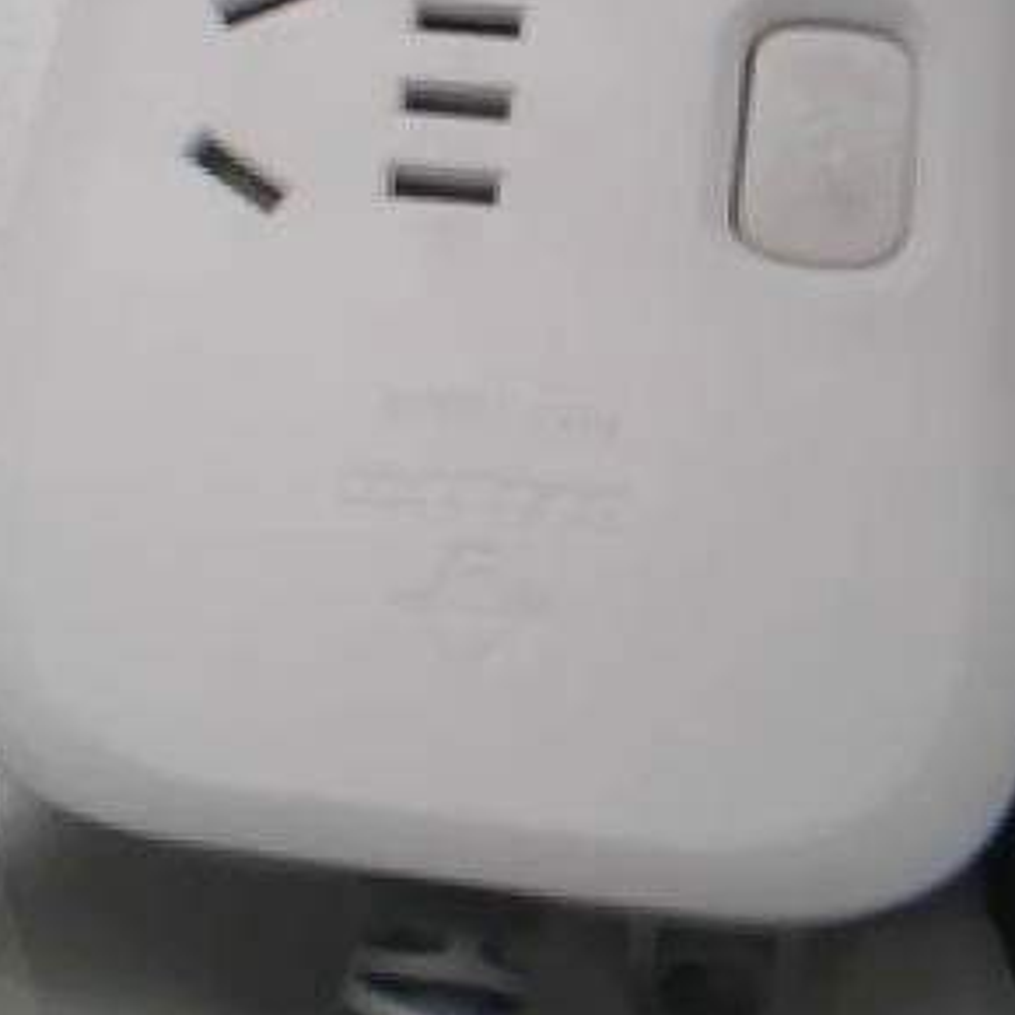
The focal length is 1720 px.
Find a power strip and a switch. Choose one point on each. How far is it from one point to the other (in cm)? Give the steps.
Power strip: at (509, 481), depth ~ 10.0 cm
Switch: at (827, 138), depth ~ 10.8 cm
Difference in the image plane ~ 2.9 cm
Depth difference = 10.8 - 10.0 = 0.8 cm
Straight-line distance = sqrt(difference in the image plane**2 + depth difference**2) = sqrt(2.9**2 + 0.8**2) = 3.0 cm
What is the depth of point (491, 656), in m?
0.10
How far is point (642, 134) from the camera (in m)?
0.11
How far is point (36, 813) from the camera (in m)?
0.10
